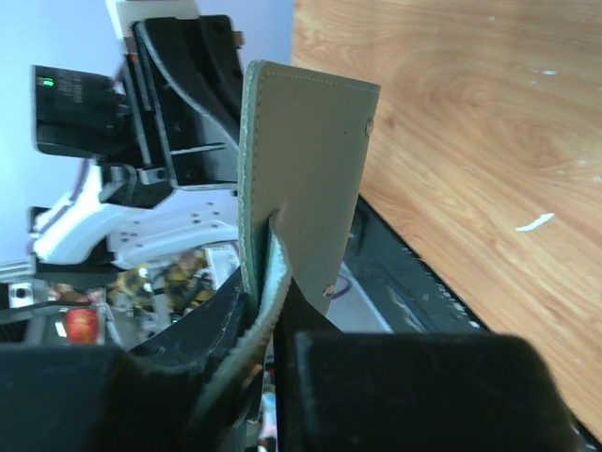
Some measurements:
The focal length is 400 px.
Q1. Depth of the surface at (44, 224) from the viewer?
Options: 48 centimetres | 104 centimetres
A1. 48 centimetres

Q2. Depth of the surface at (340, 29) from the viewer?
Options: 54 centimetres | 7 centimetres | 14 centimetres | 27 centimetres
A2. 54 centimetres

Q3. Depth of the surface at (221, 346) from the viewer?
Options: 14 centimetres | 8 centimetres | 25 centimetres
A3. 8 centimetres

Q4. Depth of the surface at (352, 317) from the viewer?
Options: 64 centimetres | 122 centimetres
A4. 64 centimetres

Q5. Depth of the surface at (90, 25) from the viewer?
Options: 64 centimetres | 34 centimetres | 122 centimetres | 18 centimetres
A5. 64 centimetres

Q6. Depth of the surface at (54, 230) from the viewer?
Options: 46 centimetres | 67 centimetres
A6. 46 centimetres

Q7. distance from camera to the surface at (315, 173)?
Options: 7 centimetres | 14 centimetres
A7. 14 centimetres

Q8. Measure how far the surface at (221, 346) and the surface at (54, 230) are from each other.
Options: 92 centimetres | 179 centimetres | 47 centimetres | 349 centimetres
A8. 47 centimetres

